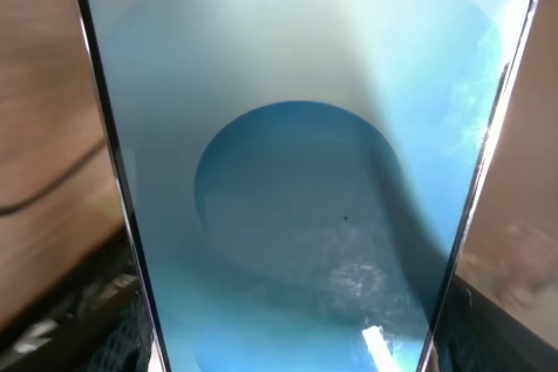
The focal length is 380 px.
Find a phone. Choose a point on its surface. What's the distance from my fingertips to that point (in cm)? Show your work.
Where the fingertips would meet: at (286, 296), depth ≈ 9.5 cm
Phone: at (306, 67), depth ≈ 6.7 cm
Ahead = object depth − fingertip depth = 6.7 − 9.5 = -2.8 cm
Right of the fingertips ≈ 0.4 cm
Down from the fingertips ≈ -5.0 cm
Total distance = √(ahead² + right² + down²) = √((-2.8)² + 0.4² + (-5.0)²) = 5.7 cm
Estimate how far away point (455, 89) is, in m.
0.067
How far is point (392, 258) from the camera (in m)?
0.081
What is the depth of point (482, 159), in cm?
7.1
